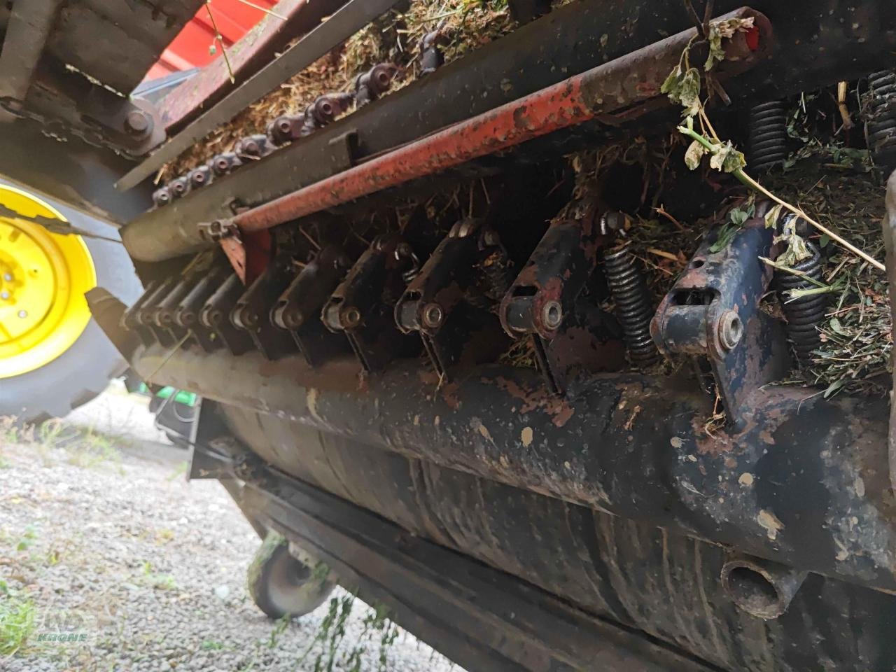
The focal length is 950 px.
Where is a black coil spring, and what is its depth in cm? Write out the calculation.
Pixel: (803, 306)
Edges: (803, 364), (806, 243)
Span in pixels = √((806 - 803)² + (364 - 243)²) = 121 px
Actual span ≈ 14.1 cm
Distance = focal length × actual span / span in pixels = 950 × 14.1 / 121 = 110.7 cm
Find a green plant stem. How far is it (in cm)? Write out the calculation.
Pixel: (784, 204)
Edges: (678, 128), (885, 269)
Span in pixels = √((885 - 678)² + (269 - 128)²) = 250 px
Actual span ≈ 26.8 cm
Distance = focal length × actual span / span in pixels = 950 × 26.8 / 250 = 101.8 cm
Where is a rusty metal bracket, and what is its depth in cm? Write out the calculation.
Pixel: (726, 317)
Edges: (720, 227), (735, 426)
Span in pixels = √((735 - 720)² + (426 - 227)²) = 200 px
Actual span ≈ 22.4 cm
Distance = focal length × actual span / span in pixels = 950 × 22.4 / 200 = 106.4 cm
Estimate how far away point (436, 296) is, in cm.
146.9
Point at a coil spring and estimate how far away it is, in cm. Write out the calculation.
Pixel: (631, 304)
Edges: (617, 249), (646, 363)
Span in pixels = √((646 - 617)² + (363 - 249)²) = 118 px
Actual span ≈ 16.1 cm
Distance = focal length × actual span / span in pixels = 950 × 16.1 / 118 = 129.6 cm
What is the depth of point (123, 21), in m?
1.810
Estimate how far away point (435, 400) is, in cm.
152.9
